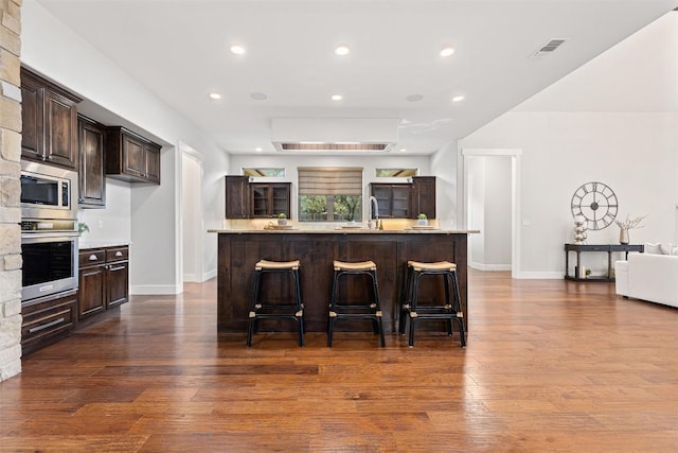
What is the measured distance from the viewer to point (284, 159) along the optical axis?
28.1 feet

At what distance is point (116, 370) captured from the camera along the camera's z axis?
8.51 ft

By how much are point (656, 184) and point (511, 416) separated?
791 cm

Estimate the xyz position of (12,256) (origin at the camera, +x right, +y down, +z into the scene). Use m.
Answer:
(-2.25, 0.20, 2.46)

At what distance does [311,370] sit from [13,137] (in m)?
2.65

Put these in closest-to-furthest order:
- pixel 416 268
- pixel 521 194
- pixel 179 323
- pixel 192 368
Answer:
pixel 192 368 < pixel 416 268 < pixel 179 323 < pixel 521 194

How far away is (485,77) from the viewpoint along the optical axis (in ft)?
13.5

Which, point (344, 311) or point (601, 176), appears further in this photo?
point (601, 176)

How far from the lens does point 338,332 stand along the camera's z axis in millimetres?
3473

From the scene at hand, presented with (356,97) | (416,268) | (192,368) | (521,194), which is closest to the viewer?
(192,368)

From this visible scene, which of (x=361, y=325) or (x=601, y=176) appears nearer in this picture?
(x=361, y=325)

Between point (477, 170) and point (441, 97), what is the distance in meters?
4.53

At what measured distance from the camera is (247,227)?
8.39m

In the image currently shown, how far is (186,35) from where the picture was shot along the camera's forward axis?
318cm

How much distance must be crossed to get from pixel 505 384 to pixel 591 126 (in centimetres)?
702

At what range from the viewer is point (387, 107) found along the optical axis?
512cm

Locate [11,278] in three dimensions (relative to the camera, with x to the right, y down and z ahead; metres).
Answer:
(-2.25, 0.36, 2.44)

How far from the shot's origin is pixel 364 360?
279 centimetres

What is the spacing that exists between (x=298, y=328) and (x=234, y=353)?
61 centimetres

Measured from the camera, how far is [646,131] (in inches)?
288

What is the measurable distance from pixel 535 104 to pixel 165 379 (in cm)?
760

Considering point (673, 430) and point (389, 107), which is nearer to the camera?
point (673, 430)

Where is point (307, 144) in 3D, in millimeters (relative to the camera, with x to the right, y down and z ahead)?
(-539, -1406, 6141)
